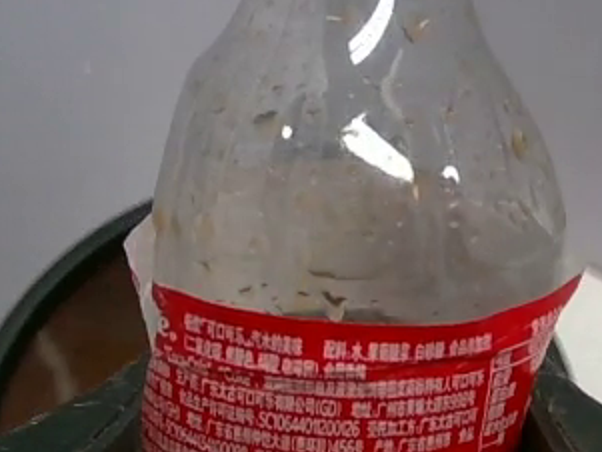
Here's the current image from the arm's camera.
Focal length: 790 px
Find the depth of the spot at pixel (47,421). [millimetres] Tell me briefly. The depth of the spot at pixel (47,421) is 100 mm.
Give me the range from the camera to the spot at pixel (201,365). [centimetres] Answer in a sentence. The z-distance from the camera to the spot at pixel (201,365) is 9.0 cm.
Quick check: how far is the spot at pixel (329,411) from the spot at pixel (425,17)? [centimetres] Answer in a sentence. The real-world distance between the spot at pixel (329,411) and the spot at pixel (425,17) is approximately 4.7 cm.
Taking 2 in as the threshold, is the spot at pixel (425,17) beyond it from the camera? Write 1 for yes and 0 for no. 1
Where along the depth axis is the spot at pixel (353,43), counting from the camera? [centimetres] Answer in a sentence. The spot at pixel (353,43) has a depth from the camera of 9.1 cm.
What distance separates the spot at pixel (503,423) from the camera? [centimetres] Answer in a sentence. The spot at pixel (503,423) lies at roughly 9.7 cm from the camera.
